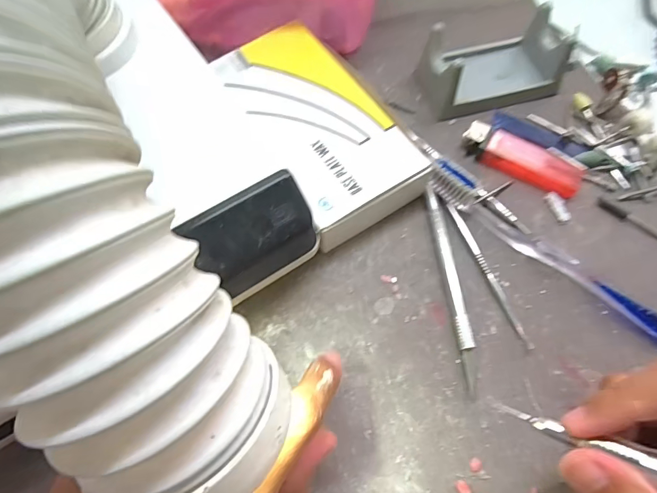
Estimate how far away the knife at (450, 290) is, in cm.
24.3
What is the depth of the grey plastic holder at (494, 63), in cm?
29.7
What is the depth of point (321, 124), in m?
0.255
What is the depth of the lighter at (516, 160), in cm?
27.5
